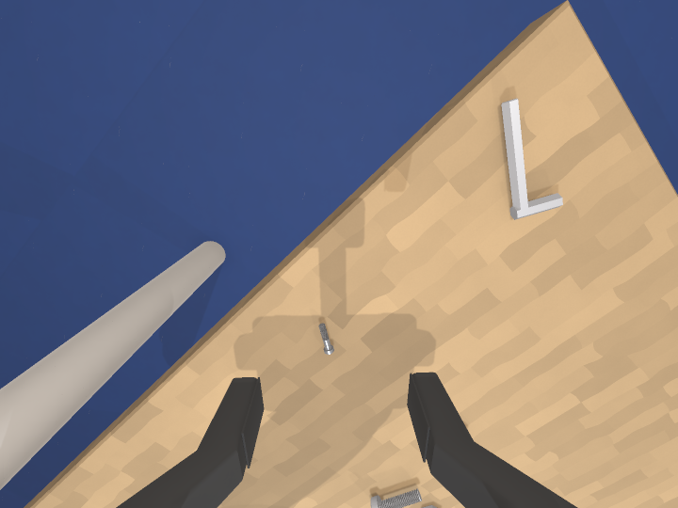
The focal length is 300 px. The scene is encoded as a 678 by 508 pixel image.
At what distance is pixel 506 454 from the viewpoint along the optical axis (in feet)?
0.721

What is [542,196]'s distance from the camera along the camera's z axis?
0.156m

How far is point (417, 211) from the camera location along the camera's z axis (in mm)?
158

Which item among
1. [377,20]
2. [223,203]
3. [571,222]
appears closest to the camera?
[571,222]

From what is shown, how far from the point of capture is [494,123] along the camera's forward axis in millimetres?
144

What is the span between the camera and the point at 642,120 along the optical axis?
0.878m

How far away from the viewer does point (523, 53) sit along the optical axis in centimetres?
13.5

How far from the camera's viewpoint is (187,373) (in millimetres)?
192

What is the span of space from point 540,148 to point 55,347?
5.117 feet

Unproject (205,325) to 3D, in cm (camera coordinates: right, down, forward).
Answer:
(-48.6, 26.2, 109.2)

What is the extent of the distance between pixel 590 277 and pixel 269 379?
20.3 cm

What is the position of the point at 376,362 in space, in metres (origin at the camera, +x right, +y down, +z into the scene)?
(0.024, 0.069, 0.191)

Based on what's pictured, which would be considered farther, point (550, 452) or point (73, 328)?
point (73, 328)

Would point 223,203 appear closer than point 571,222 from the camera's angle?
No

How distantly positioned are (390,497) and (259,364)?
0.156 meters

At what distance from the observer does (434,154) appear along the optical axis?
14.9 cm

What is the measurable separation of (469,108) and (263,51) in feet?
2.828
